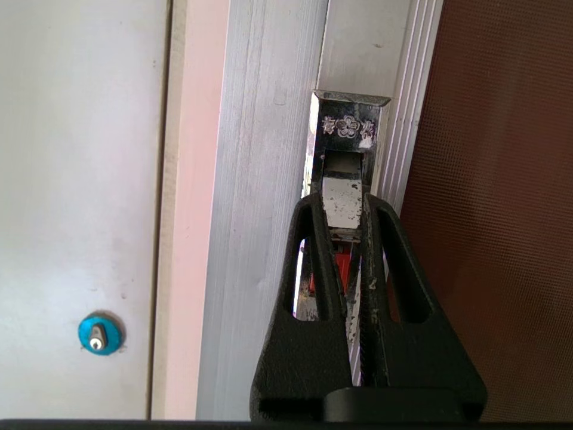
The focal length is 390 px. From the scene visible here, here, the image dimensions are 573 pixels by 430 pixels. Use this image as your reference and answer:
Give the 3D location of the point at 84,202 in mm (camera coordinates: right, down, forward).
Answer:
(-222, -14, 436)

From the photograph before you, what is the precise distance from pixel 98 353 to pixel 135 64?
0.33 meters

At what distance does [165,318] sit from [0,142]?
26.2 centimetres

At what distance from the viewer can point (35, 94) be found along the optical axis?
0.42m

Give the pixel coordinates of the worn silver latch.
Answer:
(342,200)

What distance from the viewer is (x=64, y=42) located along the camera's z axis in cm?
39.9

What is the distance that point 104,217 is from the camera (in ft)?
1.43

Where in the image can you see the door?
(554, 209)

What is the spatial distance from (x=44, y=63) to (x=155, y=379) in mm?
372

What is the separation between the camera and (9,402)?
501 mm

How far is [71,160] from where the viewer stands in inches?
16.88

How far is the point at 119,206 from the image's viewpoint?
0.43m

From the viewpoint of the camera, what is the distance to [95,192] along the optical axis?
1.418ft

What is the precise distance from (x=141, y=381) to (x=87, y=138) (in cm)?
29.1

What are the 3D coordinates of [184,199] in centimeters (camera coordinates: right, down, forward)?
(-10.6, -1.6, 40.6)

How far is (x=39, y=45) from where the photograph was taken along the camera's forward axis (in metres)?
0.40
